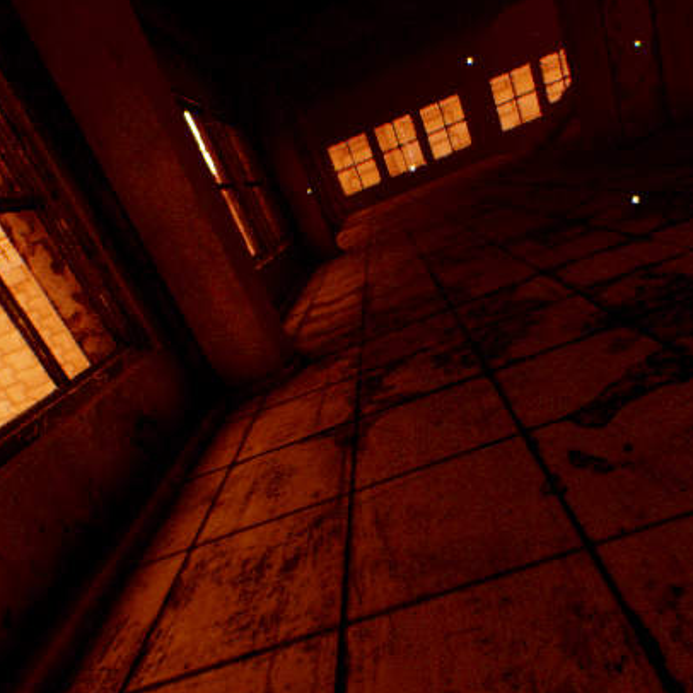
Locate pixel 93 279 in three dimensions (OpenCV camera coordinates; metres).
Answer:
(-1.16, -0.29, 2.76)

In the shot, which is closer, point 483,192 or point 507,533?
point 507,533

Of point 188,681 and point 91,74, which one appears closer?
point 188,681

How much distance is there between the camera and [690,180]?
3.85 metres

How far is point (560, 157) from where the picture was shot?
8957 millimetres

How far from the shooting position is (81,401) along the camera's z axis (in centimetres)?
224

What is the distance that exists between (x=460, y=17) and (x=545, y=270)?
9.15 meters

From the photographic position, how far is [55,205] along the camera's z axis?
106 inches

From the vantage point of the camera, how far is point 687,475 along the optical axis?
1121 mm

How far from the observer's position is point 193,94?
5.62m

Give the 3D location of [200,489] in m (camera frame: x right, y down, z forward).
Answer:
(-0.57, 0.58, 2.18)

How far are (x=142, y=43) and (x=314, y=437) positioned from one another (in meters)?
2.14

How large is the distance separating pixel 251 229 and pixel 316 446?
442 centimetres

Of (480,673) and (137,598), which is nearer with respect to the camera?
(480,673)

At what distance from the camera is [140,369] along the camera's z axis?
2.65 meters

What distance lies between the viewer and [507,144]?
659 inches

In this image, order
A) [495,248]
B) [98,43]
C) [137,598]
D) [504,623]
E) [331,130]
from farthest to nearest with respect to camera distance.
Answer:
[331,130]
[495,248]
[98,43]
[137,598]
[504,623]

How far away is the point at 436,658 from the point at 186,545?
1083mm

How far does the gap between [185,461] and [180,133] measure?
1.64 m

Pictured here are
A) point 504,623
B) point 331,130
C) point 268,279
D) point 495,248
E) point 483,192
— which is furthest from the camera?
point 331,130

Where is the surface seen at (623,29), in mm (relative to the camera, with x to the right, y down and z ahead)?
(3436, -3821, 6995)

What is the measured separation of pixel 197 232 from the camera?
295 cm

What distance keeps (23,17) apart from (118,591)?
2.48 m
